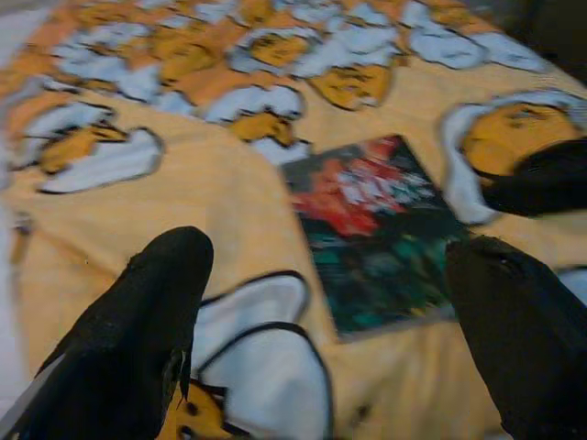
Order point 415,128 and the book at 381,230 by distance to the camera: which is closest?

The book at 381,230

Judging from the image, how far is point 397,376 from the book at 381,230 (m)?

Roughly 0.120 meters

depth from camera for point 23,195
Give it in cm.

Roughly 40.6 centimeters

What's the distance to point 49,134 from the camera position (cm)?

Roughly 46.6 centimeters

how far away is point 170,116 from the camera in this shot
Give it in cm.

Roughly 46.6 centimeters

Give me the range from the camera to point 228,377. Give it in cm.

Roughly 26.3 centimeters

